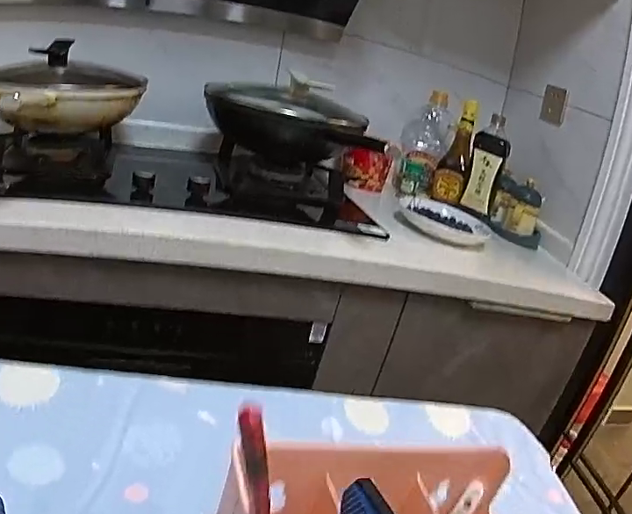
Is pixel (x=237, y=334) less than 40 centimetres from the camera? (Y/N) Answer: N
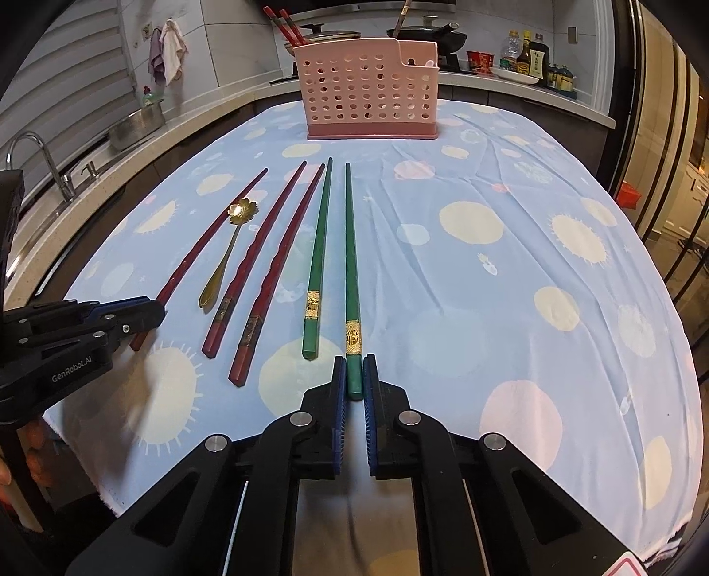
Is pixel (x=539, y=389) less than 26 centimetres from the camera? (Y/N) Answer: Y
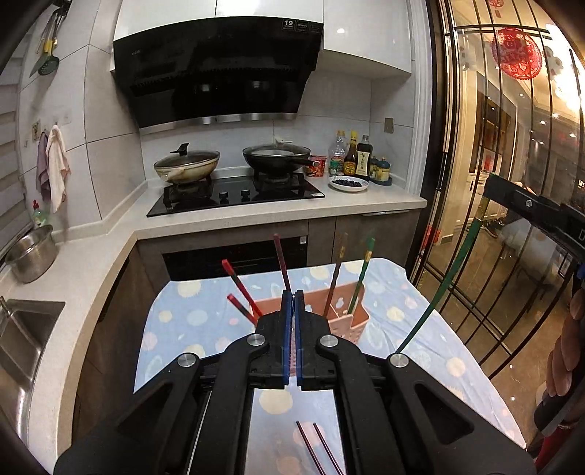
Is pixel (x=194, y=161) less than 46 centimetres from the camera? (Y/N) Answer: N
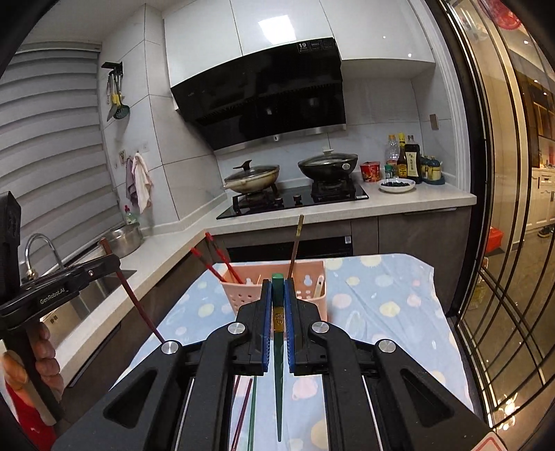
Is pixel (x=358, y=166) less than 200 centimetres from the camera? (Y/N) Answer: Y
